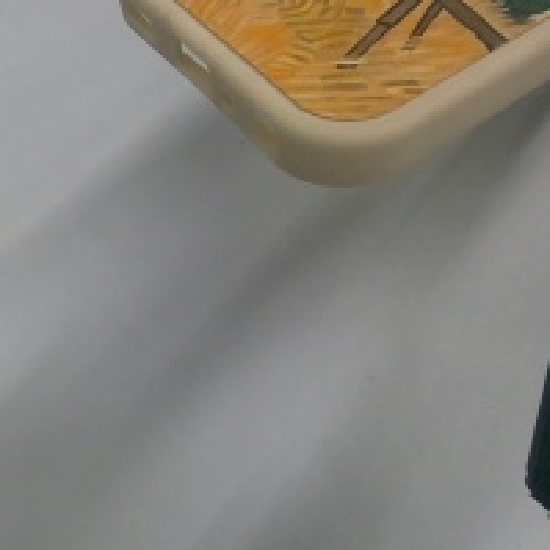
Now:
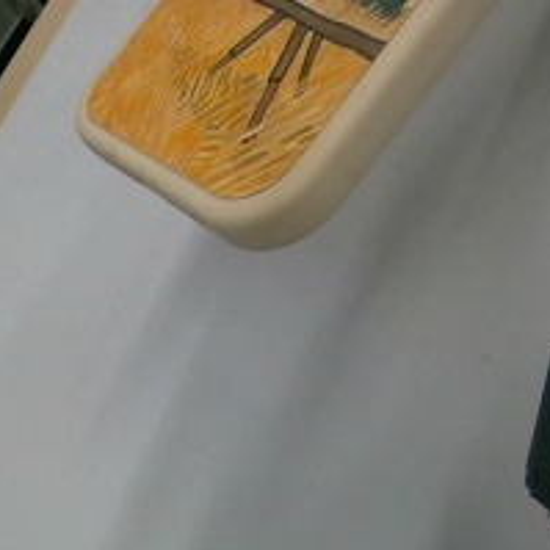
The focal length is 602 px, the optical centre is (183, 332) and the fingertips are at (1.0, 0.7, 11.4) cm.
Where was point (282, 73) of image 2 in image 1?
[395, 21]
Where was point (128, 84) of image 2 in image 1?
out of view
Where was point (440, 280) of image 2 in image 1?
[338, 295]
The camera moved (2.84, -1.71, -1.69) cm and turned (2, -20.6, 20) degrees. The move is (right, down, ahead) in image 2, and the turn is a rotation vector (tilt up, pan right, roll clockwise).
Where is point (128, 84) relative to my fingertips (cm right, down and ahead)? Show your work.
In image 1: out of view, so can't triangulate
Depth by eye ~ 13.6 cm
Right of the camera = (x - centre x) * depth / focal length = (128 - 183) * 13.6 / 602 = -1.2 cm
Down from the camera = (y - centre y) * depth / focal length = (84 - 332) * 13.6 / 602 = -5.6 cm
From the fingertips = (right, down, depth) - fingertips = (-1.2, -5.6, 13.6) - (1.0, 0.7, 11.4) = (-2.2, -6.3, 2.2) cm
Is that point where the fingertips would close? no
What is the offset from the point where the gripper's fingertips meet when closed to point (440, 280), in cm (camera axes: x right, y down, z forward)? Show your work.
In image 1: (338, 295)
Lens distortion: small
Without the rotation = (338, 295) rotated by (-2, 20.6, -20) degrees = (575, 210)
Shift in x = 575 - 440 = 135 px
Pixels from centre = 575 - 183 = 392 px
Depth = (focal length * move right - pixels from centre * move ahead) / shift = (602 * 2.84 - 392 * (-1.69)) / 135 = (1709.68 - (-662.48)) / 135 = 2372.16 / 135 = 17.6 cm
Right of the camera = (x - centre x) * depth / focal length = (440 - 183) * 17.6 / 602 = 7.5 cm
Down from the camera = (y - centre y) * depth / focal length = (280 - 332) * 17.6 / 602 = -1.5 cm
From the fingertips = (right, down, depth) - fingertips = (7.5, -1.5, 17.6) - (1.0, 0.7, 11.4) = (6.5, -2.2, 6.2) cm
Is that point where the fingertips would close? no
